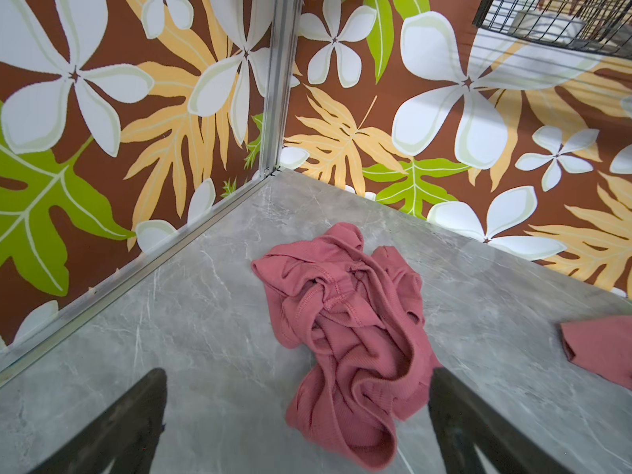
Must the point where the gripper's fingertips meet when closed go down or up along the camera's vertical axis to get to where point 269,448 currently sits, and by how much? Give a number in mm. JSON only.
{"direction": "down", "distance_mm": 101}

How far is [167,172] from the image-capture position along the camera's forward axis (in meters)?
0.349

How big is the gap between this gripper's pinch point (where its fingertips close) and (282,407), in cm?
15.9

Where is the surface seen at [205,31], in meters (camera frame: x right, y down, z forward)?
(-0.141, -0.244, 0.324)

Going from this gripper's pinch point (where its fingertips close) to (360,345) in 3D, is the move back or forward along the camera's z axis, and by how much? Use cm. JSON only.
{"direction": "forward", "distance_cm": 14.9}

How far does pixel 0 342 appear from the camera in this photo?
0.763ft

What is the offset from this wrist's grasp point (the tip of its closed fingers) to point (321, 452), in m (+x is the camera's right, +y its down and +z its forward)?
(0.011, 0.108, 0.116)

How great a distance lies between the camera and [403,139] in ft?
1.676

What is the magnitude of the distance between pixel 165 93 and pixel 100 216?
153 mm

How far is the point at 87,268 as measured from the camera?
28.8 cm

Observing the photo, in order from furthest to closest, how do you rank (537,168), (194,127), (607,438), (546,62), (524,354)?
(537,168) → (546,62) → (194,127) → (524,354) → (607,438)

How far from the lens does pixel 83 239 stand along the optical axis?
0.891ft

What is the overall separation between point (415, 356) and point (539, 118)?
429 mm

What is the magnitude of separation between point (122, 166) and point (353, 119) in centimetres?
40.2

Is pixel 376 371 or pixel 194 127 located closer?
pixel 376 371

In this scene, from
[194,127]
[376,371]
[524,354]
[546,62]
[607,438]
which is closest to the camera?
[376,371]

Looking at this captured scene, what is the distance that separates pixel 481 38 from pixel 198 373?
0.550m

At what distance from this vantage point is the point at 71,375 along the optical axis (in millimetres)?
203

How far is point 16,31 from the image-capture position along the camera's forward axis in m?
0.169

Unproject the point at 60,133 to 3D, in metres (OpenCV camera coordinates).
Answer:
(-0.224, -0.085, 0.216)

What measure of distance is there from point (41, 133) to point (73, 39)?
7.6 cm

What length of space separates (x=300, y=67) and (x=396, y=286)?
43.6 cm

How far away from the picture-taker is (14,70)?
0.575ft

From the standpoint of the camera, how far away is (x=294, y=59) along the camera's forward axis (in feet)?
1.659

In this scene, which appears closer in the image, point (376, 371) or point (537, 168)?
point (376, 371)

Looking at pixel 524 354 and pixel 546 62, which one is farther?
pixel 546 62

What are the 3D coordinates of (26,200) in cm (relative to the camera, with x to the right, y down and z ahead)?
(-24.9, -2.9, 21.0)
